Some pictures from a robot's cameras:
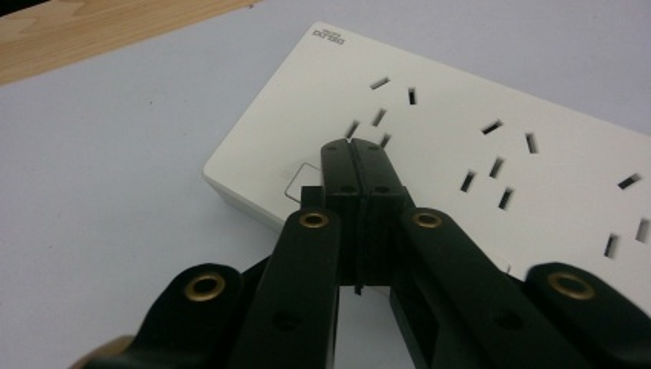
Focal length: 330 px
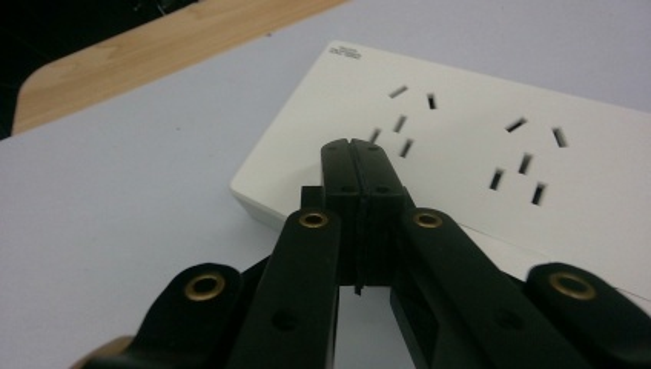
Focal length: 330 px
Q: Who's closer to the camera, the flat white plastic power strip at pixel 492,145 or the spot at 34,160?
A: flat white plastic power strip at pixel 492,145
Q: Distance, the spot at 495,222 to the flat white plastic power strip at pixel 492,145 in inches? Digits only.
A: 1.1
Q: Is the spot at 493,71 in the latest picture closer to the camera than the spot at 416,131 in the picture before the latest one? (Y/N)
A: N.
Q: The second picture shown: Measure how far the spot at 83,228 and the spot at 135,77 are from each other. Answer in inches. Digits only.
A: 5.1
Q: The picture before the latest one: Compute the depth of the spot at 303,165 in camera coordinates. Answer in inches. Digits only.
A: 4.8
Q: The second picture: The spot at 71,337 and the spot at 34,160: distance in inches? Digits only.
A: 4.4
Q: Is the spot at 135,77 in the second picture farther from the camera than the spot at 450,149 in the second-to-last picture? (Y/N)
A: Y.
